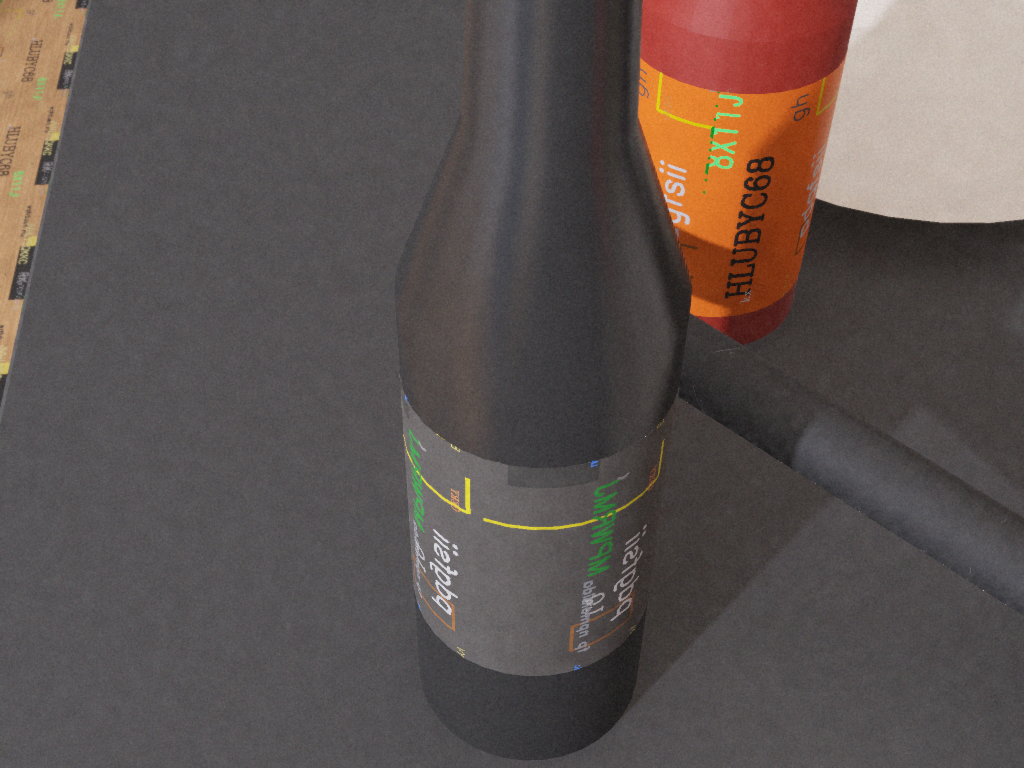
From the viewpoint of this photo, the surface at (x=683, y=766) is 0.344 meters away.
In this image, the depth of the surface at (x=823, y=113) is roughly 0.402 meters.
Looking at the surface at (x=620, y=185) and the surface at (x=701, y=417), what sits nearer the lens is the surface at (x=620, y=185).
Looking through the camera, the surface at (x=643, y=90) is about 0.401 meters away.
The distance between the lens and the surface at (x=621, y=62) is 0.221 meters.
